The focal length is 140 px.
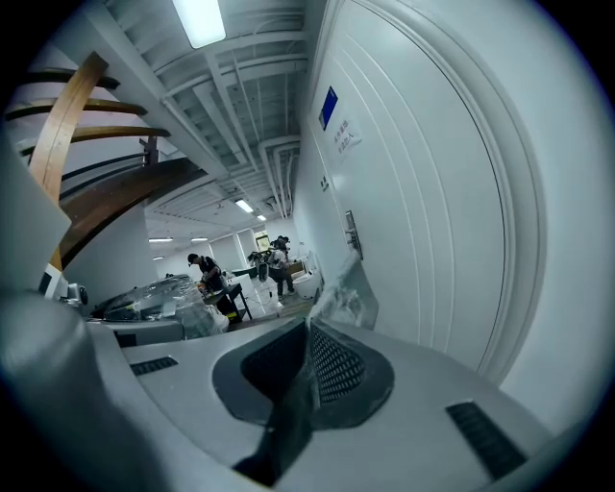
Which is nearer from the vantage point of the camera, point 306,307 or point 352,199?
point 352,199

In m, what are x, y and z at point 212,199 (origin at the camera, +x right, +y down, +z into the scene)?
(-2.097, -1.022, 2.774)

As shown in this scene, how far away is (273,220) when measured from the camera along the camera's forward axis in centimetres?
435.6

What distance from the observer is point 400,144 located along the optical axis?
14.92 inches

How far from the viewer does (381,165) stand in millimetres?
503

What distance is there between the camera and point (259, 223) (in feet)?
14.052

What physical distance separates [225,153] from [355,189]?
1967 millimetres

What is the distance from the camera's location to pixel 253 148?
5.817ft

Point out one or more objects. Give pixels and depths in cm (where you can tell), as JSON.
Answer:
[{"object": "bag", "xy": [345, 288]}, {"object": "white wall", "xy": [432, 222], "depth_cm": 37.0}]

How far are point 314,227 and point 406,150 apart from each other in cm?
193.3

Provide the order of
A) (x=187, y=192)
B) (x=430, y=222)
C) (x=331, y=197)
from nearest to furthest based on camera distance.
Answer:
(x=430, y=222) < (x=331, y=197) < (x=187, y=192)

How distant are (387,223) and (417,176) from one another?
0.251 m

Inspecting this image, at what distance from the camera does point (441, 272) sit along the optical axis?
37.5 cm

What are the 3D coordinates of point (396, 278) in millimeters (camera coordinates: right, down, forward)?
(418, 153, 630)

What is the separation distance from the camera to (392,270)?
643mm

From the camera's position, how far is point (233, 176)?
77.17 inches

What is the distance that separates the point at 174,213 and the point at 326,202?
345.3 centimetres

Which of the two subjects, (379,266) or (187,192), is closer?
(379,266)
